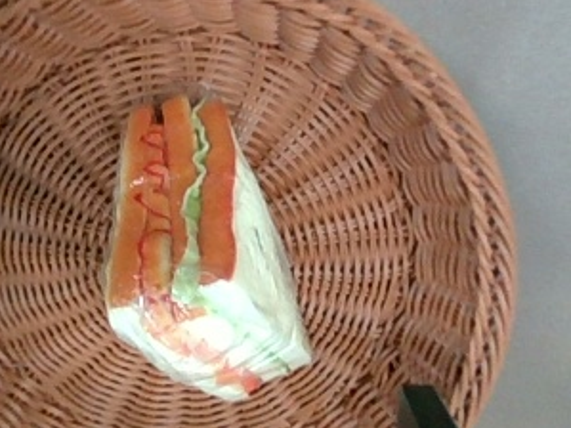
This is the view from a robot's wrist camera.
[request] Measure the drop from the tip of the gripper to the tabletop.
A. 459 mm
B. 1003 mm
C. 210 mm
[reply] C. 210 mm
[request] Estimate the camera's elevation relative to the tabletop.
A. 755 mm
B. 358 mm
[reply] B. 358 mm
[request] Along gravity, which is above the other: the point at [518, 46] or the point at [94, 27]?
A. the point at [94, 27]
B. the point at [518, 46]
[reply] A. the point at [94, 27]
